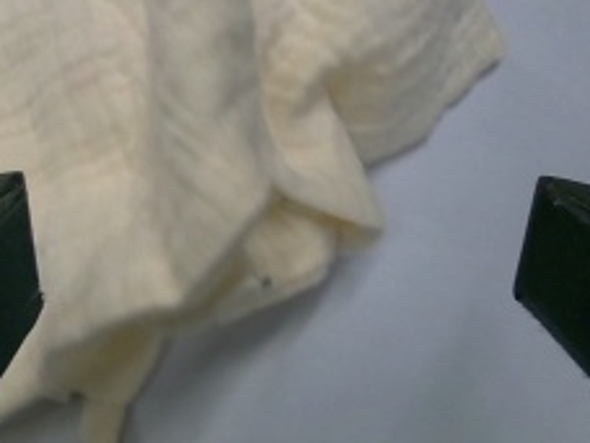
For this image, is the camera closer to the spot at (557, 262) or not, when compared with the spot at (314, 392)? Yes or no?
Yes.
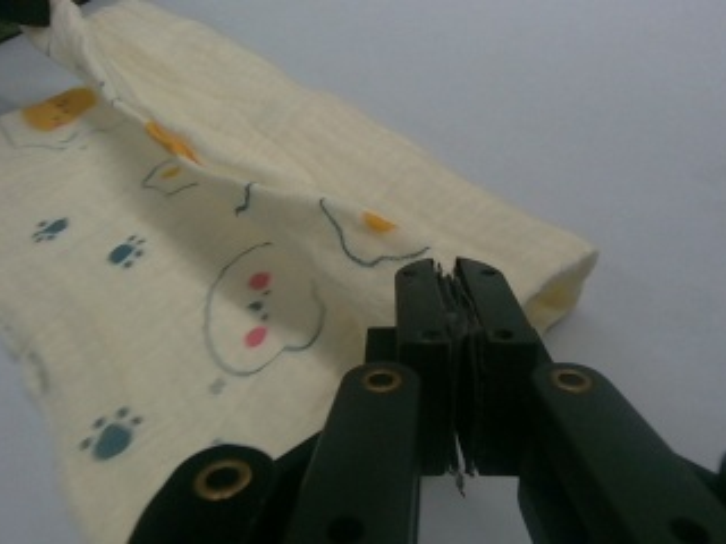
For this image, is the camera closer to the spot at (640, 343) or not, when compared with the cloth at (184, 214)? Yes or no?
Yes.
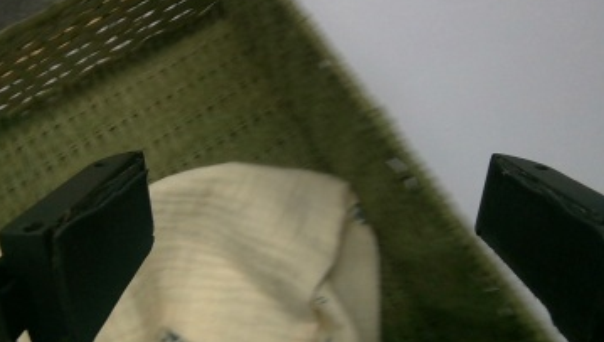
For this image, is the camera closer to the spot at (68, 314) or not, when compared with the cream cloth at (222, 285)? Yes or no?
Yes.
